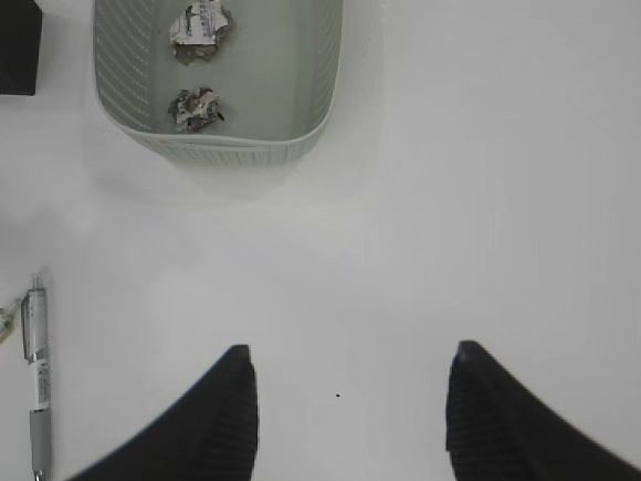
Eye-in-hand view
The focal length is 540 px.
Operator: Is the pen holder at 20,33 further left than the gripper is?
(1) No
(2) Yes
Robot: 2
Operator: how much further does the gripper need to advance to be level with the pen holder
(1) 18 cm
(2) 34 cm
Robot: 2
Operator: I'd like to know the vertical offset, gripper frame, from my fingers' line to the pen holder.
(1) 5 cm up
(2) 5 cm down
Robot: 1
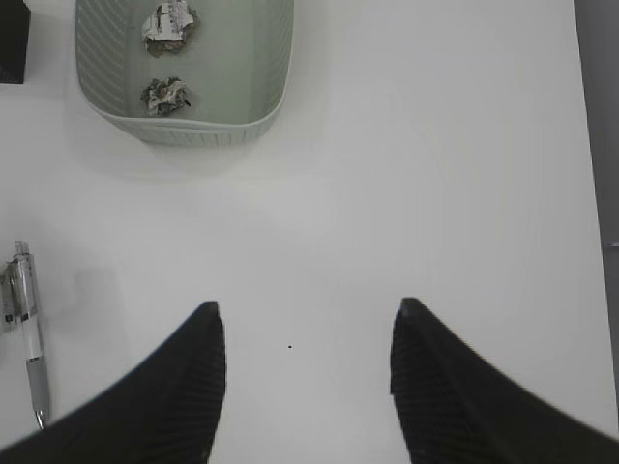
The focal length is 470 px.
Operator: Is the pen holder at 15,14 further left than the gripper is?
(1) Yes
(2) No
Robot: 1
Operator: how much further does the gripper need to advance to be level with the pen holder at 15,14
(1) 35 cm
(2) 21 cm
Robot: 1
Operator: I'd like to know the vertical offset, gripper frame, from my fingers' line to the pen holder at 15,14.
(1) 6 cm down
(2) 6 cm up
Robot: 2
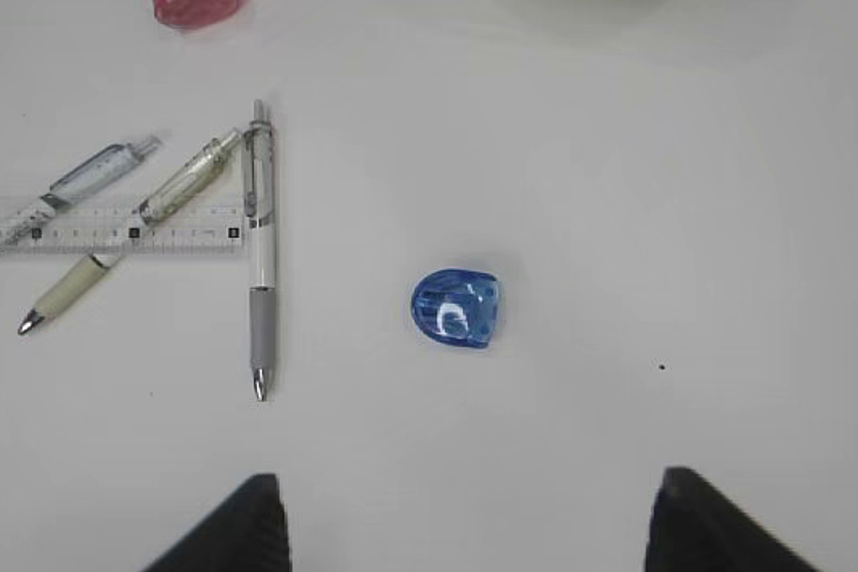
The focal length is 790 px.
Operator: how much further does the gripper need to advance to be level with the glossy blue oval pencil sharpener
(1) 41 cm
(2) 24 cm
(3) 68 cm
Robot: 2
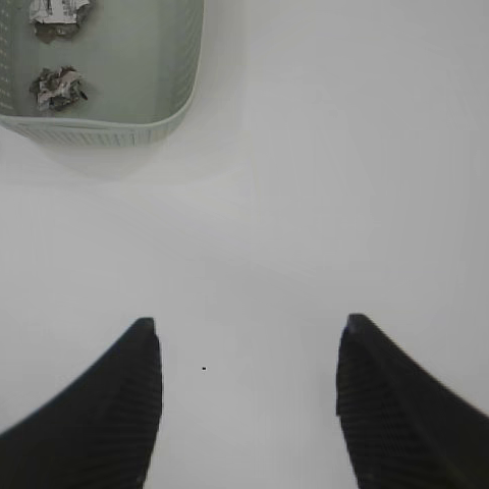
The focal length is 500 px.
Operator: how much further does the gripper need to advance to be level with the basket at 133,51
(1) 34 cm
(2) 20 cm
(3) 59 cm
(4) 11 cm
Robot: 1
